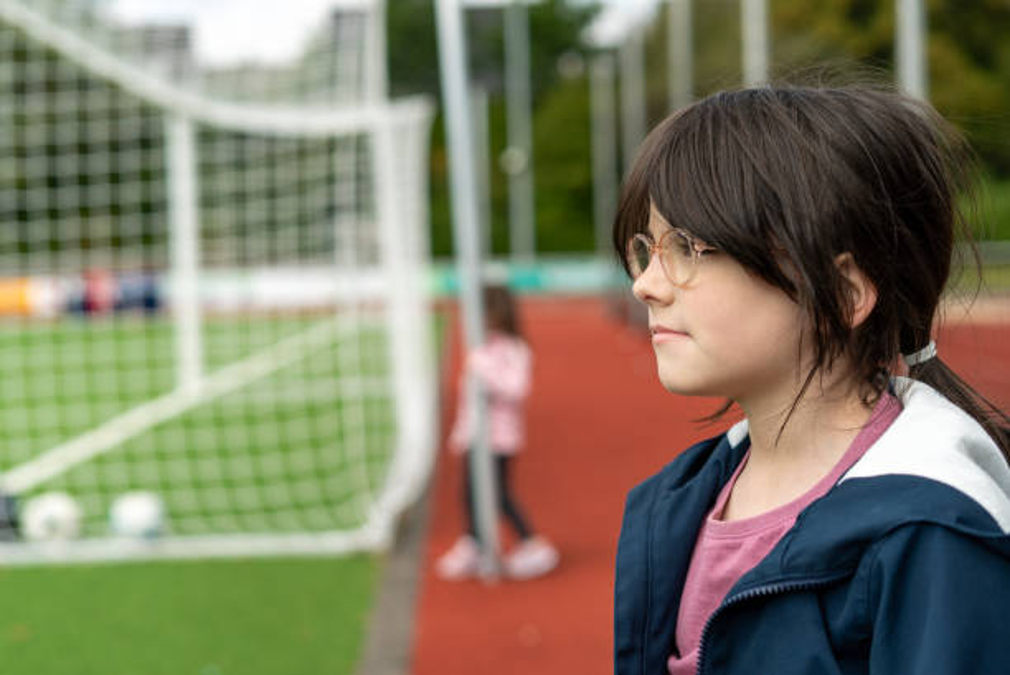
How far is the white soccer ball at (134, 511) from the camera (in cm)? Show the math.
Edges: (109, 514), (165, 514)
True size ≈ 28.5 cm
Size in the image = 165 − 109 = 56 px
Focal length ≈ 1050 px
Depth = focal length × true size ÷ size in the image = 1050 × 28.5 ÷ 56 = 534.4 cm
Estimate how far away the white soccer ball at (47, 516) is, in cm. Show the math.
Edges: (20, 516), (81, 516)
True size ≈ 31.4 cm
Size in the image = 81 − 20 = 61 px
Depth = focal length × true size ÷ size in the image = 1050 × 31.4 ÷ 61 = 540.5 cm
